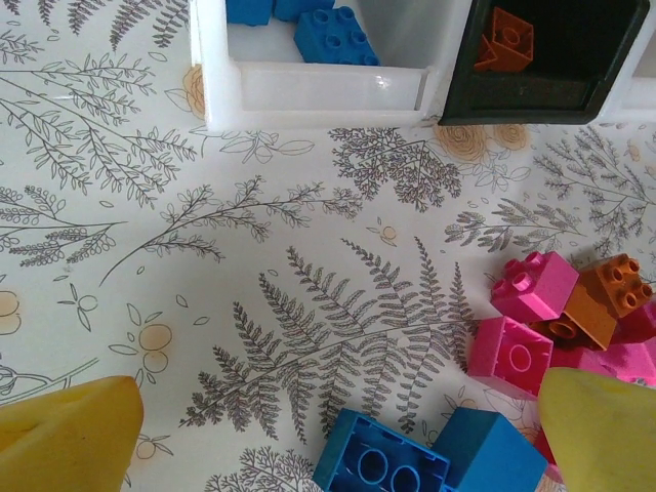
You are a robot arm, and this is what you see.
What distance is the table @ (205,308) from the camera at? Use cm. Answer: About 17.8 centimetres.
What distance separates pixel (626,159) from the camera? Use cm. Answer: About 30.3 centimetres.
how far away is pixel (87,160) from the table @ (205,308)
Use cm. Answer: About 8.6 centimetres.
I'm trying to figure out if pixel (87,160) or pixel (458,362) is closer to the camera. Which? Answer: Pixel (87,160).
